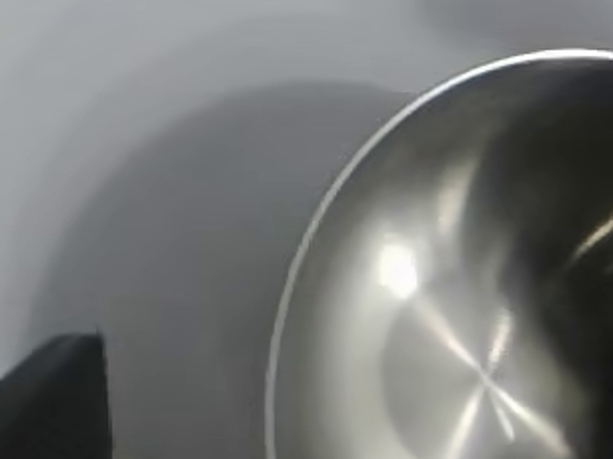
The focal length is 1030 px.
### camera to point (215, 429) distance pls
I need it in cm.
37.7

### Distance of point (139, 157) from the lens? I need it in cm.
37.6

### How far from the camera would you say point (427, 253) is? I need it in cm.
38.1

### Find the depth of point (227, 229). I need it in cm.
38.4

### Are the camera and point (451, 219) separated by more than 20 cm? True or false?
true

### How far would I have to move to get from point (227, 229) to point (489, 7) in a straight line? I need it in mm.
141

